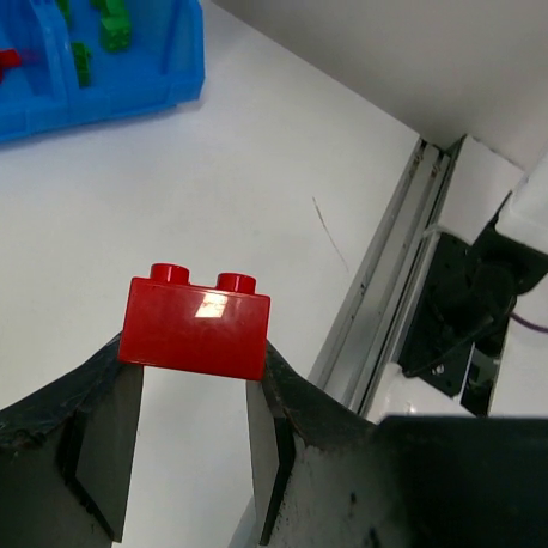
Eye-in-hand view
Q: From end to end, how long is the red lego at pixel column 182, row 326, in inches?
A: approximately 1.3 in
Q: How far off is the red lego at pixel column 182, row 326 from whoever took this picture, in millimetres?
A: approximately 108 mm
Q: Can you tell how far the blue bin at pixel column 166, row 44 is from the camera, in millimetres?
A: approximately 532 mm
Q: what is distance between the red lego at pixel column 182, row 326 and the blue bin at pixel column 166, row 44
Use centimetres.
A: approximately 51.5 cm
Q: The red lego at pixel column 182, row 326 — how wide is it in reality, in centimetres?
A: approximately 2.0 cm
